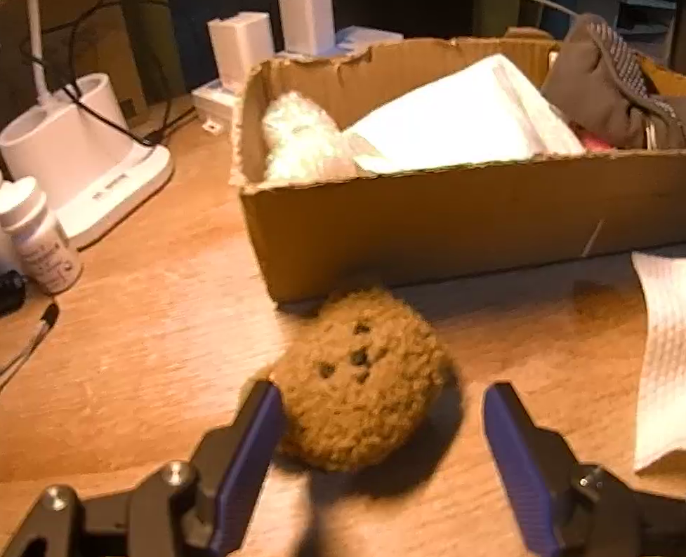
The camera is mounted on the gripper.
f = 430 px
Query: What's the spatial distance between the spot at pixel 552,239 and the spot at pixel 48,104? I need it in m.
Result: A string stretched from the spot at pixel 552,239 to the spot at pixel 48,104 would measure 0.312 m.
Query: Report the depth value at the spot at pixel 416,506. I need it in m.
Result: Looking through the camera, the spot at pixel 416,506 is about 0.126 m away.
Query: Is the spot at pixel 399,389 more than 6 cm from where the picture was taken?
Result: Yep.
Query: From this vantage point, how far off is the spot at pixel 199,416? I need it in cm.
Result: The depth of the spot at pixel 199,416 is 15.6 cm.
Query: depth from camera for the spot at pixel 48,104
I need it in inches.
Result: The spot at pixel 48,104 has a depth from the camera of 8.8 in.
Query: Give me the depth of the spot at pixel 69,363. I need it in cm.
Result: The depth of the spot at pixel 69,363 is 17.6 cm.
